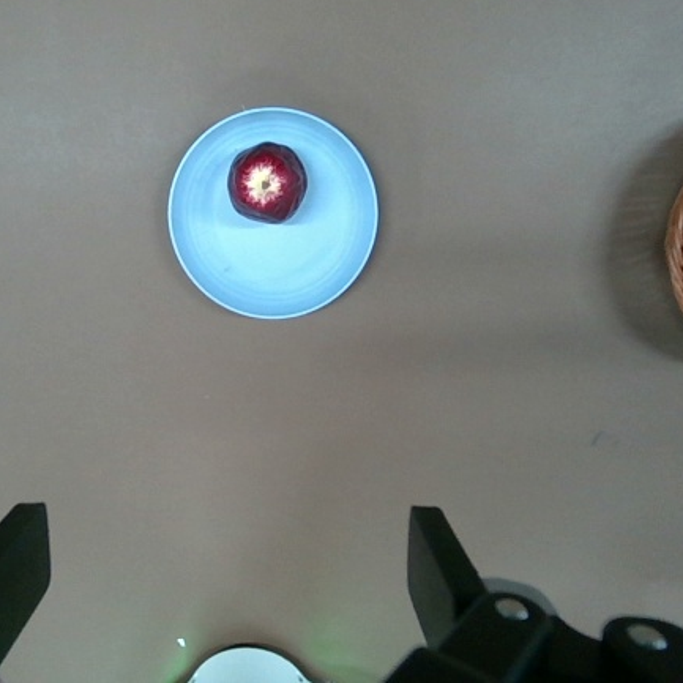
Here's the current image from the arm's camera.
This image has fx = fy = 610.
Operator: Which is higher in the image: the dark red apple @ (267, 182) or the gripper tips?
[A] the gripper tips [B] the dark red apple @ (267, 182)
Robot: B
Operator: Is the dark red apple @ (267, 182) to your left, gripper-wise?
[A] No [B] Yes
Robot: A
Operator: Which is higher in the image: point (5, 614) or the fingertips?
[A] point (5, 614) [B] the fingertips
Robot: B
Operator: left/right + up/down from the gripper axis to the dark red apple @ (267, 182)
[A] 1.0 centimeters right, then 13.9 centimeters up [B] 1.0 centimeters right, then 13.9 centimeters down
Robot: A
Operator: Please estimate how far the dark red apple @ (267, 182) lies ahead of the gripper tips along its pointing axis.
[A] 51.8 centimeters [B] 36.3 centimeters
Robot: B
